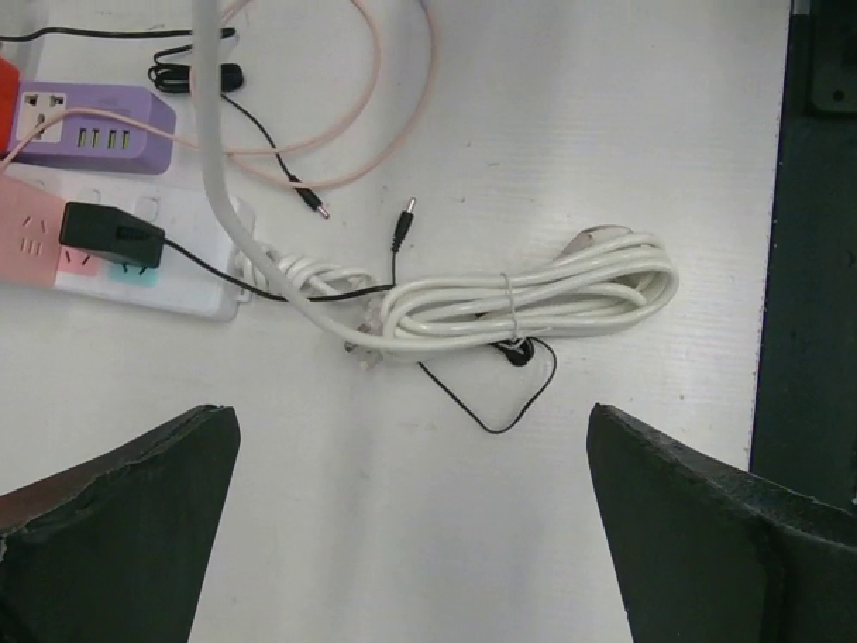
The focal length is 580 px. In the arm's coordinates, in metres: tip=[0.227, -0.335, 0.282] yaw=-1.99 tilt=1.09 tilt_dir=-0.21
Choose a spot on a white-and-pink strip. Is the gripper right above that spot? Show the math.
White-and-pink strip: at (21, 254)
Spot straight below the gripper: (516, 425)
Gap right in the picture ≈ -0.292 m
Gap up in the picture ≈ 0.108 m
Picture right, in the arm's axes = (cos(yaw), sin(yaw)) = (cos(-1.99), sin(-1.99)) = (-0.407, -0.913)
Picture up, in the arm's axes = (-sin(yaw), cos(yaw)) = (0.913, -0.407)
Move = gap right × picture right + gap up × picture up = -0.292 × (-0.407, -0.913) + 0.108 × (0.913, -0.407) = (0.217, 0.223) m
New position = tip + move = (0.227, -0.335) + (0.217, 0.223) = (0.444, -0.112) m
Length of the move = √(0.217² + 0.223²) = 0.311 m
Lined up (within 0.02 m)? 0.311 ≥ 0.02, so no
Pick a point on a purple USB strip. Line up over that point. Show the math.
Purple USB strip: at (96, 126)
Spot straight below the gripper: (516, 425)
Gap right in the picture ≈ -0.271 m
Gap up in the picture ≈ 0.211 m
Picture right, in the arm's axes = (cos(yaw), sin(yaw)) = (cos(-1.99), sin(-1.99)) = (-0.407, -0.913)
Picture up, in the arm's axes = (-sin(yaw), cos(yaw)) = (0.913, -0.407)
Move = gap right × picture right + gap up × picture up = -0.271 × (-0.407, -0.913) + 0.211 × (0.913, -0.407) = (0.303, 0.162) m
New position = tip + move = (0.227, -0.335) + (0.303, 0.162) = (0.530, -0.173) m
Length of the move = √(0.303² + 0.162²) = 0.344 m
Lined up already (within 0.02 m)? 0.344 ≥ 0.02, so no
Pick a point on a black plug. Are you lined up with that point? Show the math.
Black plug: at (109, 233)
Spot straight below the gripper: (516, 425)
Gap right in the picture ≈ -0.215 m
Gap up in the picture ≈ 0.112 m
Picture right, in the arm's axes = (cos(yaw), sin(yaw)) = (cos(-1.99), sin(-1.99)) = (-0.407, -0.913)
Picture up, in the arm's axes = (-sin(yaw), cos(yaw)) = (0.913, -0.407)
Move = gap right × picture right + gap up × picture up = -0.215 × (-0.407, -0.913) + 0.112 × (0.913, -0.407) = (0.190, 0.151) m
New position = tip + move = (0.227, -0.335) + (0.190, 0.151) = (0.417, -0.184) m
Length of the move = √(0.190² + 0.151²) = 0.243 m
Lined up (within 0.02 m)? 0.243 ≥ 0.02, so no
